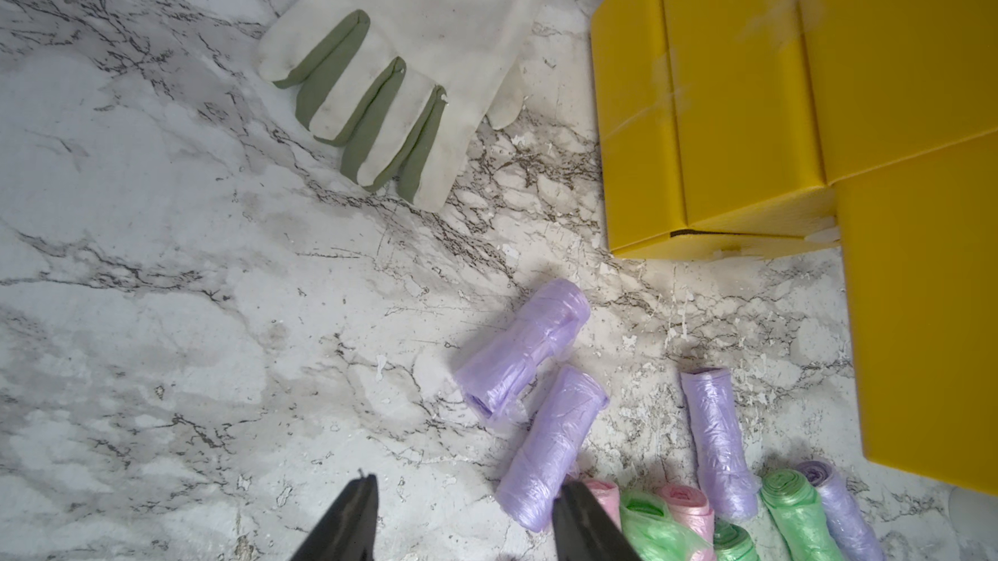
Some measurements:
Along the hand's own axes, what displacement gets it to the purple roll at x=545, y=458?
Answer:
0.053 meters right, then 0.115 meters down, then 0.105 meters forward.
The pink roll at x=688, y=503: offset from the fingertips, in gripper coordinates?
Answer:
0.165 meters right, then 0.172 meters down, then 0.116 meters forward.
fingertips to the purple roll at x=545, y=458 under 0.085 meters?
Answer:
No.
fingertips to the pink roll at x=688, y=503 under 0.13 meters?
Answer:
No.
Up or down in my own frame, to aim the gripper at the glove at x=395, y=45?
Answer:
Up.
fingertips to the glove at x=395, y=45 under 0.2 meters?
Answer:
No.
